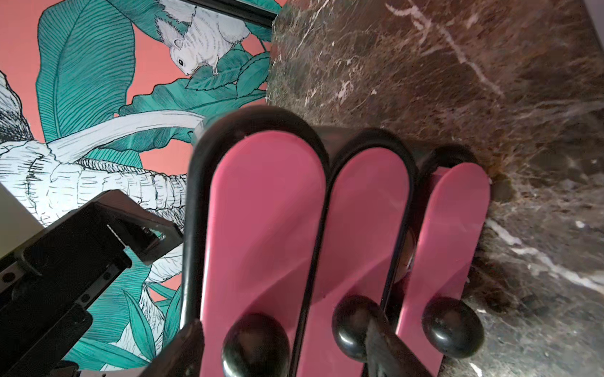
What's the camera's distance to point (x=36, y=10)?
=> 496 mm
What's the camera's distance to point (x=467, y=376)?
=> 174 mm
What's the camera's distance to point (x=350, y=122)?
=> 314 mm
